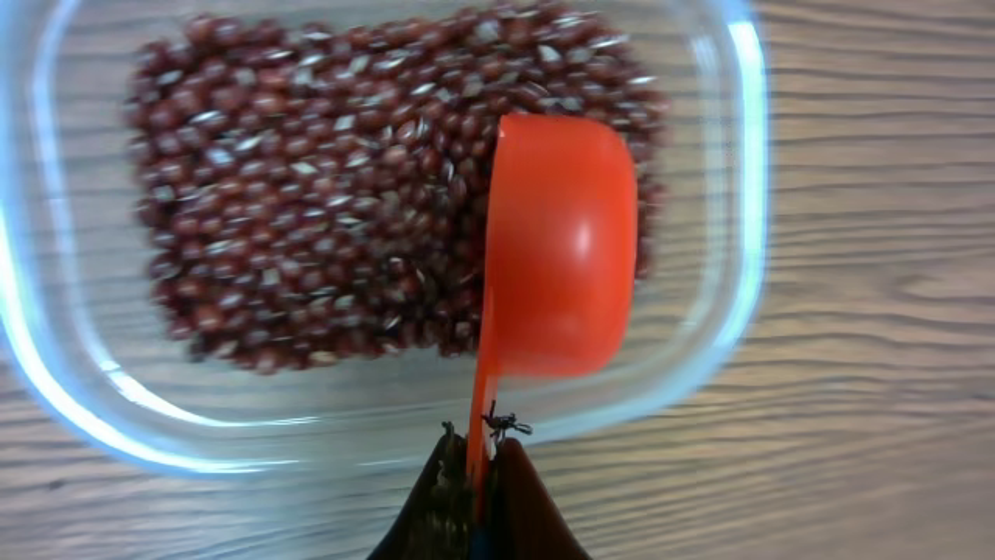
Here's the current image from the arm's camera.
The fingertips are 8.7 cm off the table.
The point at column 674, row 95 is 0.0 cm above the table.
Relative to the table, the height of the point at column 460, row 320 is 3.0 cm.
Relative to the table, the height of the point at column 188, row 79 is 3.4 cm.
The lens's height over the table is 17.6 cm.
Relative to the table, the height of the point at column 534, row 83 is 3.6 cm.
